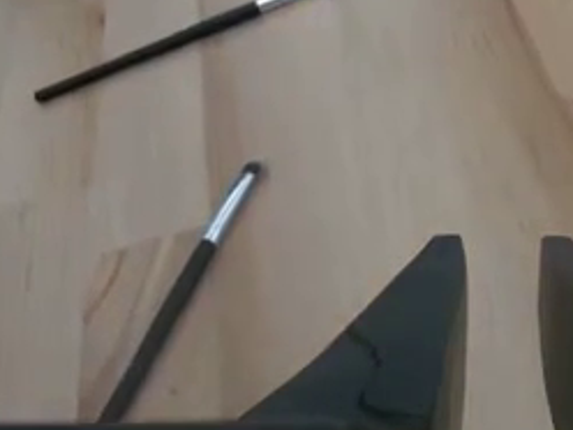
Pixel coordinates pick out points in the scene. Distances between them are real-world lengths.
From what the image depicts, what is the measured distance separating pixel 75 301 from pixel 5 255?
0.040 meters

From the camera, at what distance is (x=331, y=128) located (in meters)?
0.298

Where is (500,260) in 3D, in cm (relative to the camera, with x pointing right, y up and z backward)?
(7.1, -1.5, -24.5)

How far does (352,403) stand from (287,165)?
0.766ft

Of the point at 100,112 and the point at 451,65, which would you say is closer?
the point at 451,65

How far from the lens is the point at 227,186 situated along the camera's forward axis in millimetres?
295

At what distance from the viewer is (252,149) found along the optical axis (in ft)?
0.993

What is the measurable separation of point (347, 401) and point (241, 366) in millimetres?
192

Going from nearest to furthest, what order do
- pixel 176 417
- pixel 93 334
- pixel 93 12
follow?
pixel 176 417
pixel 93 334
pixel 93 12

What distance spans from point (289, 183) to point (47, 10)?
18.1 centimetres

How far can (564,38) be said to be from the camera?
0.291m

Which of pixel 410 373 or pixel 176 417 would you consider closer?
pixel 410 373

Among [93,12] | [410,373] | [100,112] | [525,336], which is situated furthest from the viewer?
[93,12]

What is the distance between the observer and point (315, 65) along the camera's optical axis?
32.0 cm

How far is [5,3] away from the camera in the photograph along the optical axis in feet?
1.327

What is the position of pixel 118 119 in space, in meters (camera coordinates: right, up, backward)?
(-0.068, 0.041, -0.332)

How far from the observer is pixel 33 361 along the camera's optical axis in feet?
0.904

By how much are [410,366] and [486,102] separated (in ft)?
0.761

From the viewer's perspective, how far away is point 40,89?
0.358m

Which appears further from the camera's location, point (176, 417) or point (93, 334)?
point (93, 334)

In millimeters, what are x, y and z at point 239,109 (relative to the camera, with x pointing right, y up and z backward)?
(-18, 44, -317)

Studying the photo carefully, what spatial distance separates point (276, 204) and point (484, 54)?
10.5 cm

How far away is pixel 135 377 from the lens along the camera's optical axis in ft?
0.850
